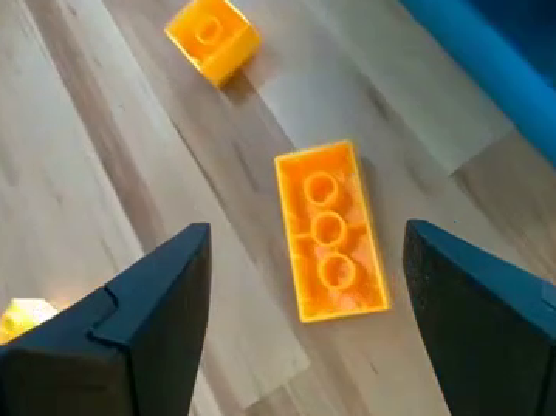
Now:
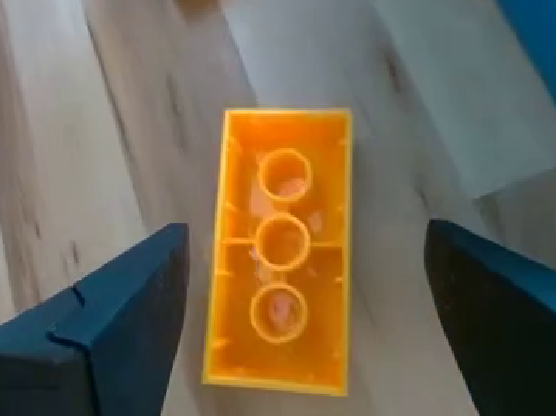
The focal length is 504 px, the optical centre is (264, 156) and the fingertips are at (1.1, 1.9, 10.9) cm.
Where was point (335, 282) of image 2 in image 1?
[366, 245]
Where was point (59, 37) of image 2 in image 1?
[158, 139]
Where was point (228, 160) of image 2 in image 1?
[283, 187]
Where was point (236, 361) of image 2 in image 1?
[318, 307]
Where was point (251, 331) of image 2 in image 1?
[323, 287]
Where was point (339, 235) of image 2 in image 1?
[362, 217]
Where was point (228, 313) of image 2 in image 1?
[306, 278]
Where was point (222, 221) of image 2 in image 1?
[289, 226]
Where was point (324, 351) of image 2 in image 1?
[369, 286]
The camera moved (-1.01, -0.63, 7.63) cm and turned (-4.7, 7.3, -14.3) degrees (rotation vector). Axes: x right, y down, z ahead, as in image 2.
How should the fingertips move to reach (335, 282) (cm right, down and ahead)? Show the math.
Match in image 1: (366, 245)
Lens distortion: small
Corrected for the turn = (366, 245) rotated by (4.7, -7.3, 14.3) degrees = (281, 216)
Shift in y = 216 - 282 = -66 px
Pixels from centre = 216 - 156 = 60 px
Depth = (focal length · move down - pixels from centre · move ahead) / shift = (504 · (-0.63) - 60 · 7.63) / (-66) = (-317.52 - 457.8) / (-66) = -775.32 / (-66) = 11.7 cm
Right of the camera = (x - centre x) · depth / focal length = (335 - 264) · 11.7 / 504 = 1.6 cm
Down from the camera = (y - centre y) · depth / focal length = (282 - 156) · 11.7 / 504 = 2.9 cm
From the fingertips = (right, down, depth) - fingertips = (1.6, 2.9, 11.7) - (1.1, 1.9, 10.9) = (0.5, 1.0, 0.8) cm
Between the fingers? maybe
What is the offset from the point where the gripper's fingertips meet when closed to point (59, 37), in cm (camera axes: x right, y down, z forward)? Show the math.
Match in image 1: (158, 139)
Lens distortion: small
Corrected for the turn = (158, 139) rotated by (4.7, -7.3, 14.3) degrees = (101, 61)
Shift in x = 101 - 59 = 42 px
Pixels from centre = 101 - 264 = -163 px
Depth = (focal length · move right - pixels from centre · move ahead) / shift = (504 · (-1.01) - (-163) · 7.63) / 42 = (-509.04 - (-1243.69)) / 42 = 734.65 / 42 = 17.5 cm
Right of the camera = (x - centre x) · depth / focal length = (59 - 264) · 17.5 / 504 = -7.1 cm
Down from the camera = (y - centre y) · depth / focal length = (37 - 156) · 17.5 / 504 = -4.1 cm
From the fingertips = (right, down, depth) - fingertips = (-7.1, -4.1, 17.5) - (1.1, 1.9, 10.9) = (-8.2, -6.0, 6.6) cm
Between the fingers? no
